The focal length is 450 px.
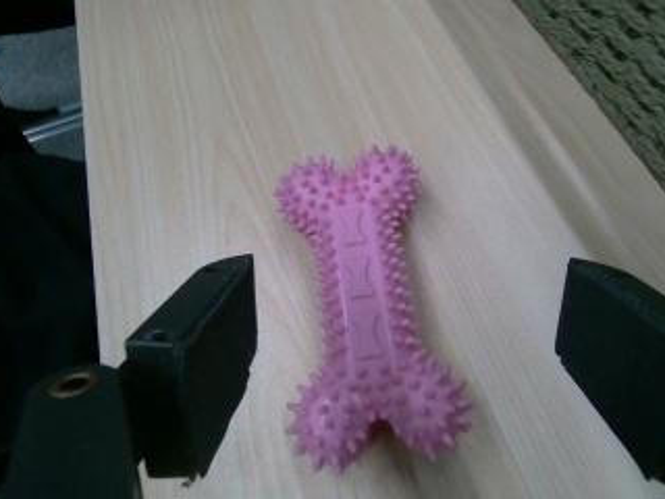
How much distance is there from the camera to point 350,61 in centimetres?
24.2

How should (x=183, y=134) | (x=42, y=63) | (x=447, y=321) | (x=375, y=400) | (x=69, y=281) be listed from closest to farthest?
(x=375, y=400) < (x=447, y=321) < (x=183, y=134) < (x=69, y=281) < (x=42, y=63)

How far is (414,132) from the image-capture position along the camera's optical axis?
0.215 m

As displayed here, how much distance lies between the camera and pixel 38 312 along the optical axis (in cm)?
27.7

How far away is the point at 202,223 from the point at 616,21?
199 mm

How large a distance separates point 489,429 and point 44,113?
1.273m

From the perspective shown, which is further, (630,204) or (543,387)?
(630,204)

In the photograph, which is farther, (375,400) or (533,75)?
(533,75)

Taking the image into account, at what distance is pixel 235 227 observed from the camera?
8.23 inches

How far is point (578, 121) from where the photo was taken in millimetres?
201

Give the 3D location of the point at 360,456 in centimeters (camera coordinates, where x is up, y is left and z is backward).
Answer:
(-7.2, -1.0, -15.6)

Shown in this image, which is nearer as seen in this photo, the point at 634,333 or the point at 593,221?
the point at 634,333

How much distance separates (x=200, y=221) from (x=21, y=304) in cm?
14.8

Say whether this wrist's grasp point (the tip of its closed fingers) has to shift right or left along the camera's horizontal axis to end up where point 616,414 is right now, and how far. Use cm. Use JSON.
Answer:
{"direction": "right", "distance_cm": 3.4}

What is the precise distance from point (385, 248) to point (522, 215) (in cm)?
6.7

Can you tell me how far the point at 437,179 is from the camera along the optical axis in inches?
7.92

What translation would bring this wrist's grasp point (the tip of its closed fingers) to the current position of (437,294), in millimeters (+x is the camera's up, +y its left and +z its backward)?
(-11, -26, -67)

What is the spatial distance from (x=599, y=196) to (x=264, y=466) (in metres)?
0.171

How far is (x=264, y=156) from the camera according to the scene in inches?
8.82

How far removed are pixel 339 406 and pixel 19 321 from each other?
0.229 metres

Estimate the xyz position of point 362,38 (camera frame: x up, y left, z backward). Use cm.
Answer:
(11.7, -1.7, -24.9)

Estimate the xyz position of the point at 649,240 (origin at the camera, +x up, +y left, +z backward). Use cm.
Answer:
(0.4, -12.7, -17.1)

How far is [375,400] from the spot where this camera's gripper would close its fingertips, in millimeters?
49

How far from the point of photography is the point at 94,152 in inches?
9.64

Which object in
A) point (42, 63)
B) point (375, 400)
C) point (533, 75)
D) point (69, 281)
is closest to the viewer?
point (375, 400)

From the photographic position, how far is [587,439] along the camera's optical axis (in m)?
0.147

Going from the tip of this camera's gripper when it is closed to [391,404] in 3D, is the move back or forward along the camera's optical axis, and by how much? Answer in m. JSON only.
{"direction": "forward", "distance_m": 0.026}
